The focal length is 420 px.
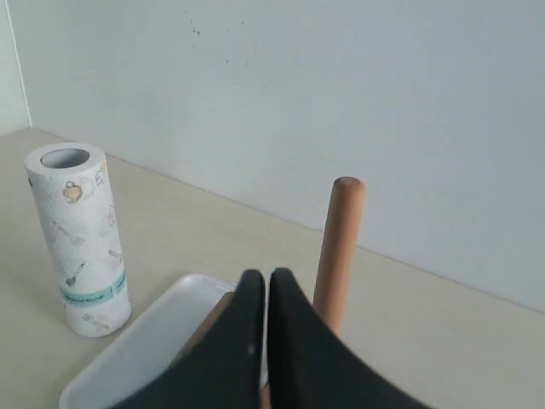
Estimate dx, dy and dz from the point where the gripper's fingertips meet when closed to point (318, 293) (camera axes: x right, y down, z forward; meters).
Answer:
(0.039, 0.056, 0.226)

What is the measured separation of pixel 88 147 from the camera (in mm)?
477

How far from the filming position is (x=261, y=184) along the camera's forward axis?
2.674ft

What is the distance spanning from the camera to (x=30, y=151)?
100.3 cm

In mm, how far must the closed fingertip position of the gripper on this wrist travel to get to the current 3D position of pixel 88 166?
381

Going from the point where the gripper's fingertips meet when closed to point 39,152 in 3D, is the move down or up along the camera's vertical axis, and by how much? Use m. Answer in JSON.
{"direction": "up", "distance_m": 0.070}

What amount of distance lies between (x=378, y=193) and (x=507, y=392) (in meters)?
0.322

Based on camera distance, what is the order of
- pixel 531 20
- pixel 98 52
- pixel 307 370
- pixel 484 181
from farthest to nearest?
pixel 98 52, pixel 484 181, pixel 531 20, pixel 307 370

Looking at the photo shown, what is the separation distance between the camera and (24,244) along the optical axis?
2.329 feet

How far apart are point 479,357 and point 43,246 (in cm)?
69.0

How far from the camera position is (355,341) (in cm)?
58.5

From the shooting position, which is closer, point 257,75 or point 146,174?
point 257,75

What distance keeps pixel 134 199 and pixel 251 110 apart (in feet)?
1.020

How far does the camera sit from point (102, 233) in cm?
48.8

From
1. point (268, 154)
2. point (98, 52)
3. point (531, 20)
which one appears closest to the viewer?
point (531, 20)

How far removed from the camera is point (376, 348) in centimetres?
57.7

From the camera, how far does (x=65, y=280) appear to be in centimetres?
50.4

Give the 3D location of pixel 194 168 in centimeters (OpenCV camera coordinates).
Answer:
(-16.3, -4.0, 88.8)

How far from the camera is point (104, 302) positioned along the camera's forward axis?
1.739 feet

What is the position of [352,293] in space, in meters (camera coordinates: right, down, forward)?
(0.129, 0.168, 0.667)

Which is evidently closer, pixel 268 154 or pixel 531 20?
pixel 531 20

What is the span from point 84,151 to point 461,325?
0.567m

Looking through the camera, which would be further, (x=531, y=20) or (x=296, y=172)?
(x=296, y=172)

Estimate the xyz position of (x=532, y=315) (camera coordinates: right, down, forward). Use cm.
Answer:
(40.2, 19.7, 65.2)

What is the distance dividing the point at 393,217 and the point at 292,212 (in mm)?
195

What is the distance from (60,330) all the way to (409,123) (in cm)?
56.6

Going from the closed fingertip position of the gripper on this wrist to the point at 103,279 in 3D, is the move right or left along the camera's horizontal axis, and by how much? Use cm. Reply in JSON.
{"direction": "left", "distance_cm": 20.4}
